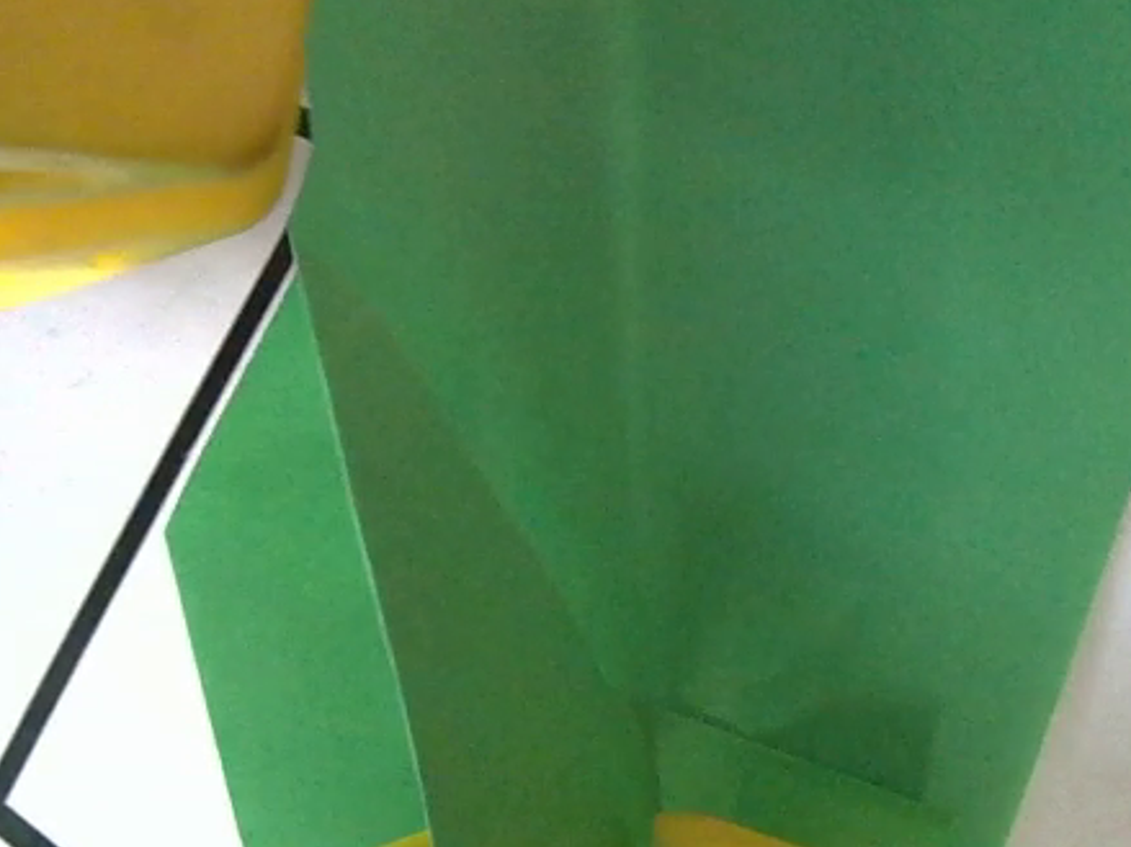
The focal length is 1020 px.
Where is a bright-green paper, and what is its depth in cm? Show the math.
Position in the image: (761, 214)
Edges: (262, 350), (1098, 576)
Size in pixels = √((1098 − 262)² + (576 − 350)²) = 866 px
Physical size ≈ 10.0 cm
Distance from the camera = focal length × physical size ÷ size in pixels = 1020 × 10.0 ÷ 866 = 11.8 cm
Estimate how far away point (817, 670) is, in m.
0.104
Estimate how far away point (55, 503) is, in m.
0.138
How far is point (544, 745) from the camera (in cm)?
8.9
